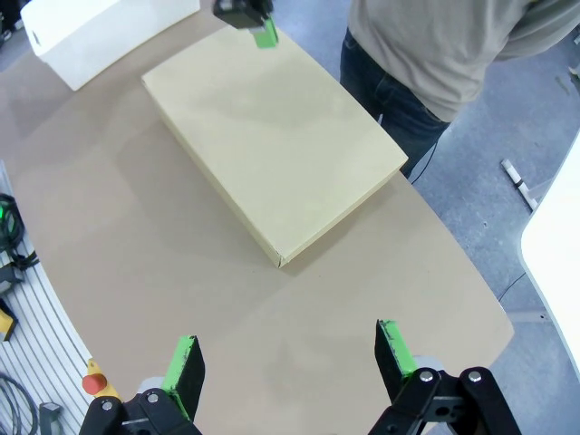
In this image, the depth of the point at 371,132 is roughly 42 cm.
The photo places the point at 509,382 at a depth of 129 cm.
The point at 157,140 lies at roughly 53 cm from the camera.
Between the point at 342,126 and the point at 78,399, the more distant from the lens is the point at 78,399.
Relative to the camera, the point at 115,137 sits at a depth of 52 cm.
A straight line from the point at 78,399 to the point at 157,140 would be 56 cm long.
